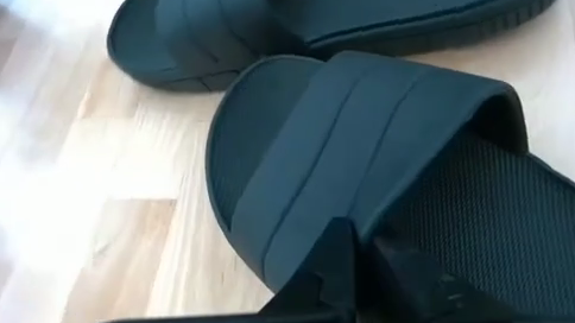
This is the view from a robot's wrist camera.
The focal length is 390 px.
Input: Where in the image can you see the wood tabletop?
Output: (50,210)
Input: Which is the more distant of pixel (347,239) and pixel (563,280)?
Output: pixel (563,280)
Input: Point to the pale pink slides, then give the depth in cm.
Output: no pale pink slides in this image
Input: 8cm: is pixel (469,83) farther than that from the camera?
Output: yes
